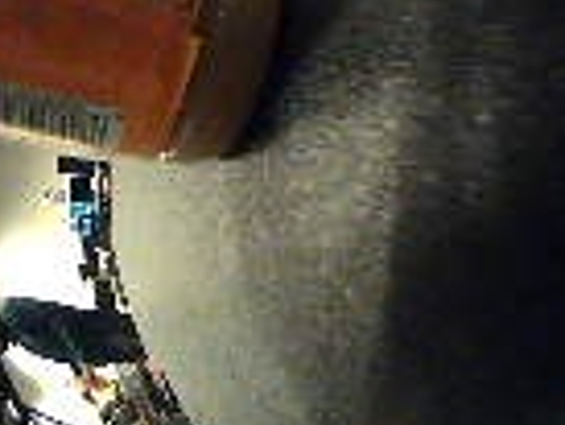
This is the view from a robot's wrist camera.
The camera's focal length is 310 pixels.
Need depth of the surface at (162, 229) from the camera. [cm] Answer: Around 18.0 centimetres
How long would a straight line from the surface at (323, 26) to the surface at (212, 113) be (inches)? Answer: Around 1.3 inches
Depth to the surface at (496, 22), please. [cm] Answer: Around 2.8 centimetres
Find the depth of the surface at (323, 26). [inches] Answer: Around 2.3 inches
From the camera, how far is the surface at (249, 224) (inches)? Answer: Around 3.5 inches
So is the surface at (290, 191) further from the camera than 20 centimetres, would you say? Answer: No
